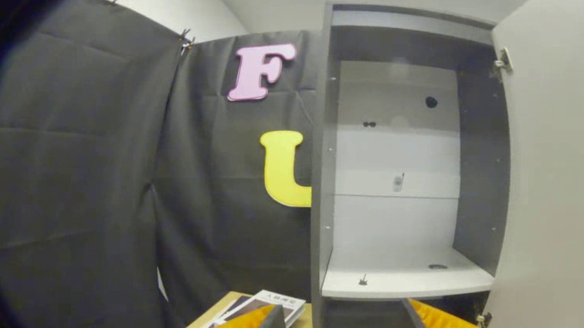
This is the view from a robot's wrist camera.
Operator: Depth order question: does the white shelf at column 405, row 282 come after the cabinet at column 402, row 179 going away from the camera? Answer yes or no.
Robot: No.
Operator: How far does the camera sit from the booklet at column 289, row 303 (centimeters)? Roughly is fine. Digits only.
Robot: 69
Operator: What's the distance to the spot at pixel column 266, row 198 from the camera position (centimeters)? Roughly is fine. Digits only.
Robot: 95
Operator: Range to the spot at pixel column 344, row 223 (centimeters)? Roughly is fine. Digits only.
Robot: 68
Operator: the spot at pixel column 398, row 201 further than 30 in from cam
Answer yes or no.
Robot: No.
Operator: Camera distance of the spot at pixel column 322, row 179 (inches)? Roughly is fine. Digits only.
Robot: 16
